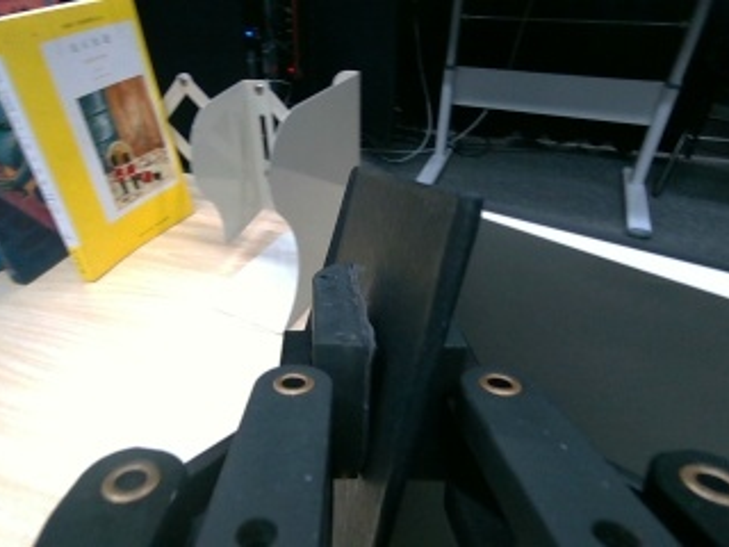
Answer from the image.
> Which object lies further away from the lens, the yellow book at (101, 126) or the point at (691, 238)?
the point at (691, 238)
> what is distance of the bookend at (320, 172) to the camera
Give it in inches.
14.6 inches
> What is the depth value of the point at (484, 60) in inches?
76.1 inches
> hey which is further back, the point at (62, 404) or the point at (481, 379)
the point at (62, 404)
